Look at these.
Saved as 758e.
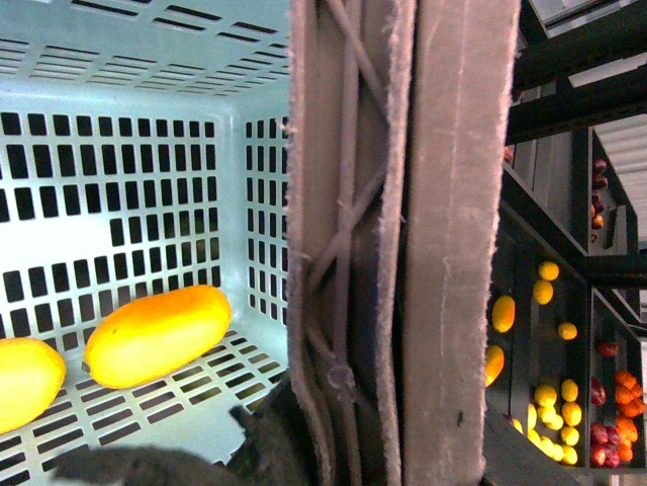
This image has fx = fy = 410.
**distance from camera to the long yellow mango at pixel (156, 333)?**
284 millimetres.

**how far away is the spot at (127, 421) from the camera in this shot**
259 millimetres.

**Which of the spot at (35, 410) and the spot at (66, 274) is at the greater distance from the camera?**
The spot at (66, 274).

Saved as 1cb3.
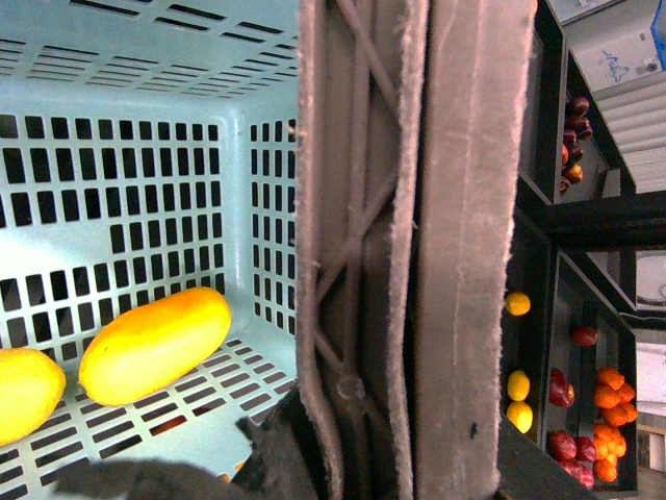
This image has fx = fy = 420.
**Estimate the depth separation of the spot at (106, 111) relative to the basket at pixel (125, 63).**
53 millimetres.

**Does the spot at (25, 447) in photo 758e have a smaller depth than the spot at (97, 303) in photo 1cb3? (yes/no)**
Yes.

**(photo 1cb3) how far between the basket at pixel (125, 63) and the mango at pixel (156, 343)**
175 millimetres.

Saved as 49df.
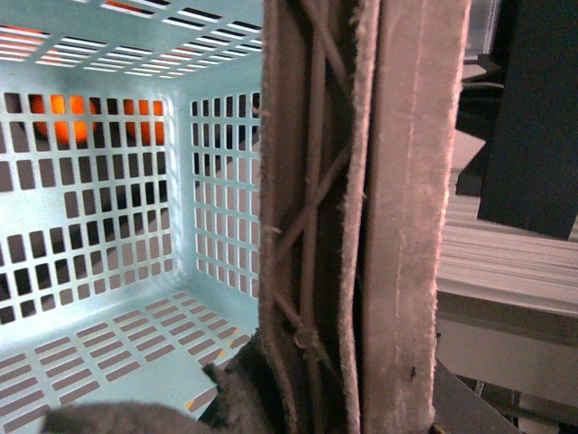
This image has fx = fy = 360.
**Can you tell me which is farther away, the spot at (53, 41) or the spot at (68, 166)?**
The spot at (68, 166).

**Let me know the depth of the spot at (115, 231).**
328 millimetres.

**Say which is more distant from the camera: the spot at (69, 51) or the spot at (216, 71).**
The spot at (216, 71).

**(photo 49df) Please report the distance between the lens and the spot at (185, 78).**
321 millimetres.

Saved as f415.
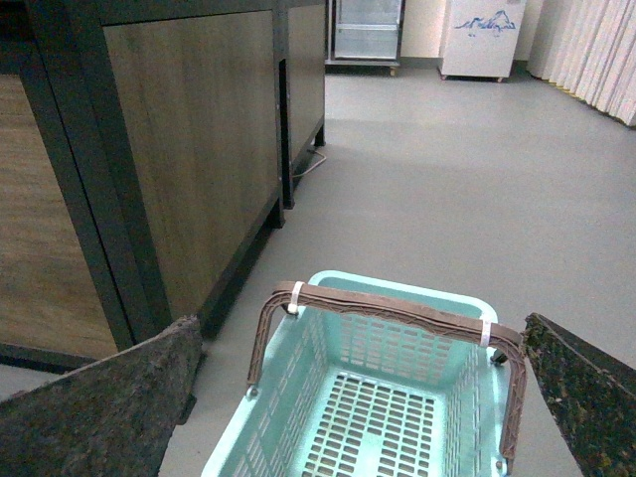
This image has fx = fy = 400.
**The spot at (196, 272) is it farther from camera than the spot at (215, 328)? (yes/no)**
No.

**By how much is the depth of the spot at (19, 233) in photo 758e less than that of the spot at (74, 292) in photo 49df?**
52 millimetres.

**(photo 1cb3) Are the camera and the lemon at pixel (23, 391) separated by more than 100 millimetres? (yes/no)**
Yes.

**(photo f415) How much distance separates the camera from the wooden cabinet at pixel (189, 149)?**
569 millimetres.

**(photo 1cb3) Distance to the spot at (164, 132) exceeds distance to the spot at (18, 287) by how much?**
42 millimetres.

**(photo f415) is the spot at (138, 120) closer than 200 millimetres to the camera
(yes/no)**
No.

